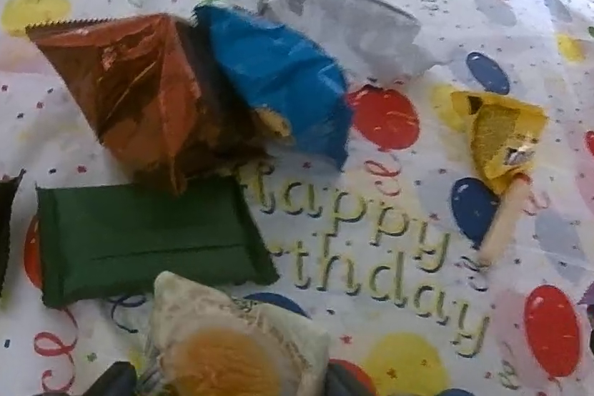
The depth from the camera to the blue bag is 0.21 m.
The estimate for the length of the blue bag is 0.07 m.
